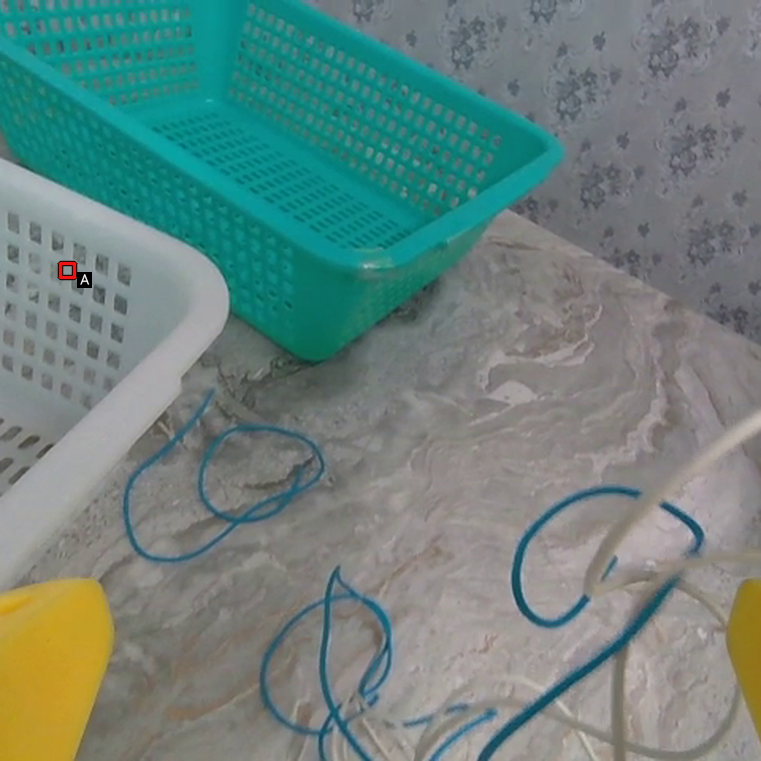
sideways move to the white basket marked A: 14.3 centimeters to the left
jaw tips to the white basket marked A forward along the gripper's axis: 17.6 centimeters
